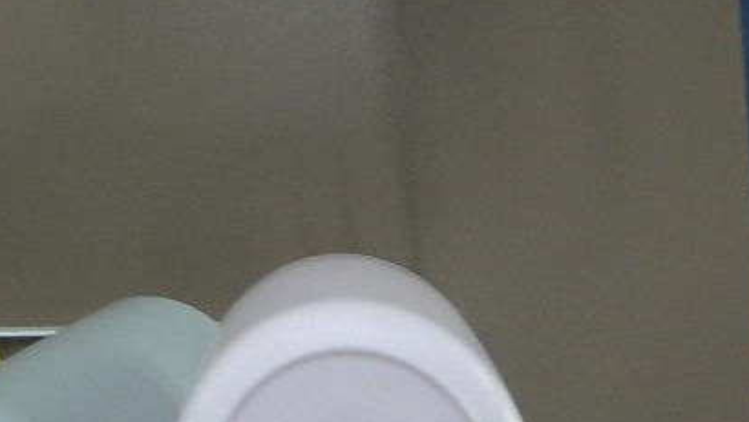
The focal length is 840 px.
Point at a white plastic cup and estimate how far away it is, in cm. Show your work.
Pixel: (353, 410)
Opposite edges: (192, 393), (508, 393)
Size in the image = 508 − 192 = 316 px
Actual size ≈ 5.3 cm
Depth = focal length × actual size / size in the image = 840 × 5.3 / 316 = 14.1 cm
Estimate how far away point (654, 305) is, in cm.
32.5
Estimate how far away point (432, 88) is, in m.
0.342
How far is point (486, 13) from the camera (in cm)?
34.5
